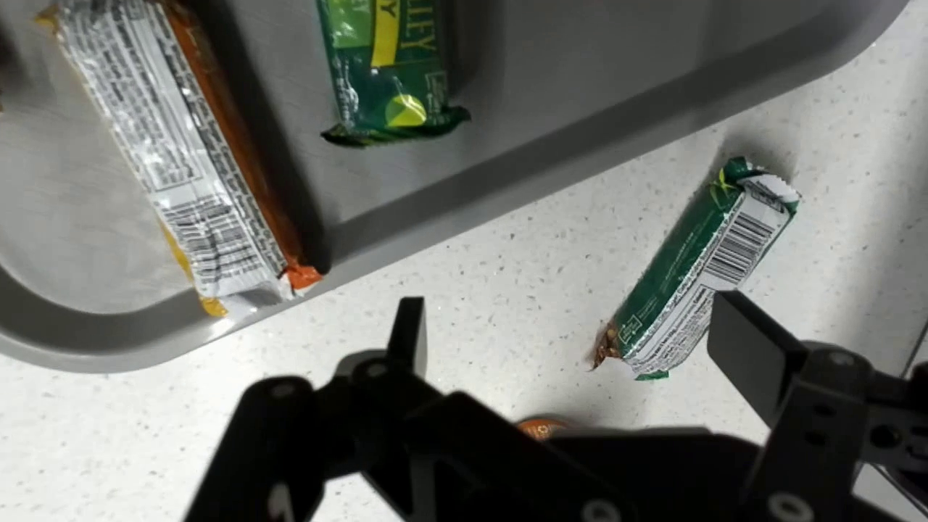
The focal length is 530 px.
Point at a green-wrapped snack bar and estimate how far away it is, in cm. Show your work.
Position in the image: (736, 218)
Edges: (626, 362), (769, 173)
Size in pixels = √((769 - 626)² + (362 - 173)²) = 237 px
True size ≈ 11.1 cm
Depth = focal length × true size / size in pixels = 530 × 11.1 / 237 = 24.8 cm
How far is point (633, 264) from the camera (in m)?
0.272
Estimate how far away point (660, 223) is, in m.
0.263
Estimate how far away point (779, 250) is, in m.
0.286
